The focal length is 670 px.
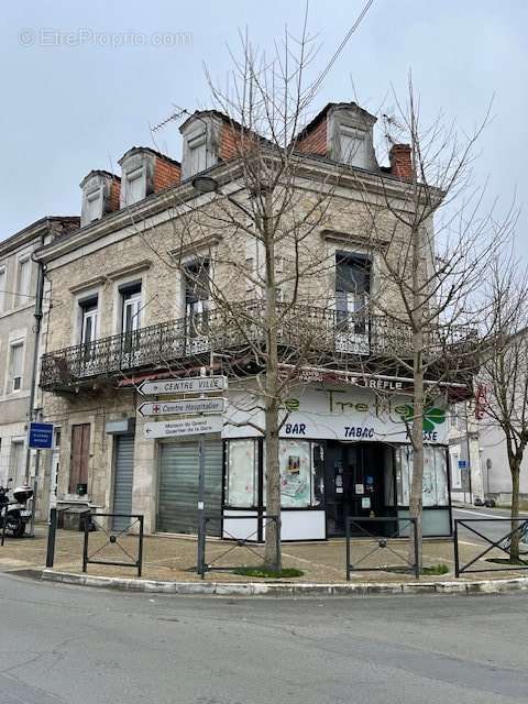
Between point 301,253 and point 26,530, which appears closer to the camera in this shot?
point 301,253

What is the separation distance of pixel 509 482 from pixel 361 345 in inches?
1284

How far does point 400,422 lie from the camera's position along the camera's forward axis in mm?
16797

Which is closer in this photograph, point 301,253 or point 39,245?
point 301,253

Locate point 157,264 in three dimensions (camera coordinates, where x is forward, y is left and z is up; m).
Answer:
(18.61, 2.96, 2.44)

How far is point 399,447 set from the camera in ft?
55.1

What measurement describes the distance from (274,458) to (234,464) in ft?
15.5

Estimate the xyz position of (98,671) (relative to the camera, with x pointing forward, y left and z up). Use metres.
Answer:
(5.34, 1.32, -2.56)

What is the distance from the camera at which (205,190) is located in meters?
15.2

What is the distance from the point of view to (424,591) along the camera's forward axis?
10.0 m

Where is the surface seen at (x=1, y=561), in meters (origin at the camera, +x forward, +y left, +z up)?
(12.64, 4.97, -3.97)

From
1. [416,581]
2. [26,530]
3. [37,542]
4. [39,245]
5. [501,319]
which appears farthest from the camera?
[39,245]

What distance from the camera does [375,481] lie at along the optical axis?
56.0 ft

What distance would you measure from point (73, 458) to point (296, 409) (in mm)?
8277

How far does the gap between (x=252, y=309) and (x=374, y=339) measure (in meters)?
3.40

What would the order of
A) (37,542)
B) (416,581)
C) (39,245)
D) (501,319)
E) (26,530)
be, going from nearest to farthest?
(416,581) → (501,319) → (37,542) → (26,530) → (39,245)

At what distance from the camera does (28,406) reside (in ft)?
74.6

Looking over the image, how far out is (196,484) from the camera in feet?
54.2

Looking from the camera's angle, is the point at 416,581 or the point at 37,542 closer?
the point at 416,581

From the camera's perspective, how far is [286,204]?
11102 millimetres

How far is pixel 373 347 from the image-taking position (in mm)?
15719

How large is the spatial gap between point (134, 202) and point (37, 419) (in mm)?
7908

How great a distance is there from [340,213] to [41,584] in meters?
11.0
